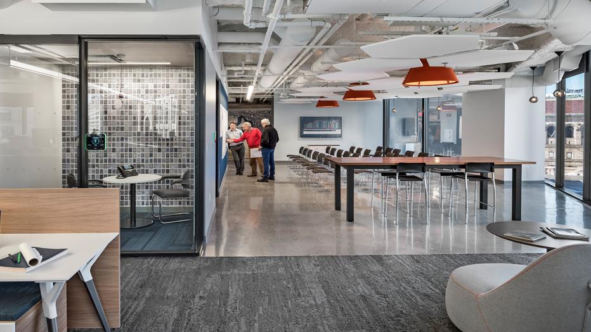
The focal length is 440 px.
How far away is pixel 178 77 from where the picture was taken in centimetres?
532

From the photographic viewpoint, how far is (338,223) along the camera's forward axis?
22.0ft

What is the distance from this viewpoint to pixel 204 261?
472 centimetres

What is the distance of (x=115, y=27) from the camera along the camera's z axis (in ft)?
15.9

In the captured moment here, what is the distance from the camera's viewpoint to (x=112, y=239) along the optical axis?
112 inches

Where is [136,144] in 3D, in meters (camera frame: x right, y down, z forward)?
(-1.96, -0.26, 5.45)

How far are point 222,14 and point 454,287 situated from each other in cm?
520

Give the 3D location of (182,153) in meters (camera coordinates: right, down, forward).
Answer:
(-1.39, -0.15, 5.43)

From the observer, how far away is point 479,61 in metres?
7.14

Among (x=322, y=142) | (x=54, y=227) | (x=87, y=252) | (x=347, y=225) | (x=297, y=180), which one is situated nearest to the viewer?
(x=87, y=252)

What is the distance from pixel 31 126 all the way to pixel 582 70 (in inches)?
419

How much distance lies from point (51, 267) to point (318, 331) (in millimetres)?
1758

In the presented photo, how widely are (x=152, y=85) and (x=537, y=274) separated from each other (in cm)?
450

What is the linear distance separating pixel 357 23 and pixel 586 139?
5.71 meters

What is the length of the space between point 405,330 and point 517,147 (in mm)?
10784

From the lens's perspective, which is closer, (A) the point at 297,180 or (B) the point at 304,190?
(B) the point at 304,190

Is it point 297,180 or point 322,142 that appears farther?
point 322,142

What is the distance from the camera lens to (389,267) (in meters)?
4.52

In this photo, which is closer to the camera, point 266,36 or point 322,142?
point 266,36

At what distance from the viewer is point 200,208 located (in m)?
5.20

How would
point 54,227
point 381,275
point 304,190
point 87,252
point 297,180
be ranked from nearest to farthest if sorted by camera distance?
1. point 87,252
2. point 54,227
3. point 381,275
4. point 304,190
5. point 297,180

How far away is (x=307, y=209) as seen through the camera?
793cm

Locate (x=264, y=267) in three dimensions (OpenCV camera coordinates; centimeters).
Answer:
(-32, 104, 452)
